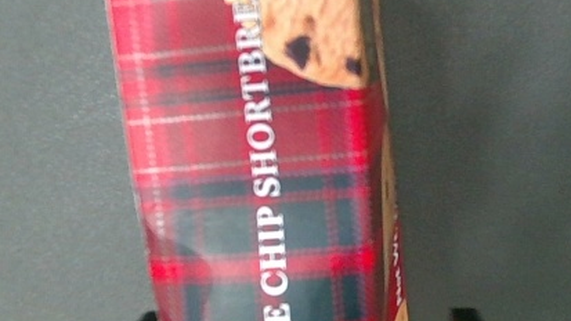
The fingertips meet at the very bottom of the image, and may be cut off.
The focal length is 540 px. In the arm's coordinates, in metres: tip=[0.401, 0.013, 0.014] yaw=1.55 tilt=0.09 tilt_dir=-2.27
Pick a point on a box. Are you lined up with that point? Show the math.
Box: at (266, 193)
Spot straight below the gripper: (313, 296)
Error right in the image ≈ 0.005 m, ignoring height (the point only appears left of the landing spot because of the viewpoint)
Error up in the image ≈ 0.053 m
Image right, in the arm's axes = (cos(yaw), sin(yaw)) = (cos(1.55), sin(1.55)) = (0.021, 1.000)
Image up, in the arm's axes = (-sin(yaw), cos(yaw)) = (-1.000, 0.021)
Move = error right × image right + error up × image up = 0.005 × (0.021, 1.000) + 0.053 × (-1.000, 0.021) = (-0.053, 0.006) m
New position = tip + move = (0.401, 0.013) + (-0.053, 0.006) = (0.348, 0.019) m
Length of the move = √((-0.053)² + 0.006²) = 0.053 m
Lined up (within 0.02 m)? 0.053 ≥ 0.02, so no
